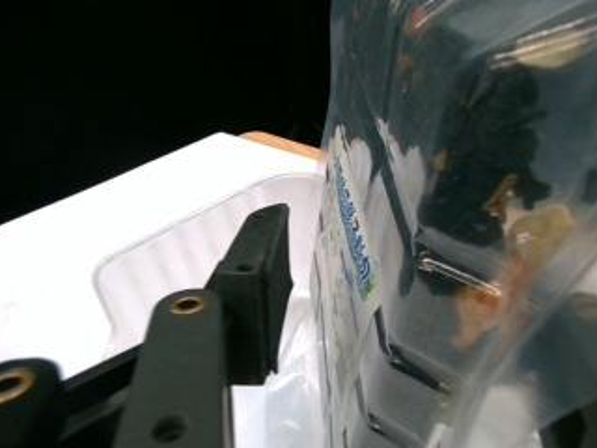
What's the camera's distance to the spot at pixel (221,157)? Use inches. 19.5 inches
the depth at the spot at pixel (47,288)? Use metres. 0.331 metres
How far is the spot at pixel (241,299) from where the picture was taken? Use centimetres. 7.9 centimetres
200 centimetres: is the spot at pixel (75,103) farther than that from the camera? no
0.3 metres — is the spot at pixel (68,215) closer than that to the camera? no
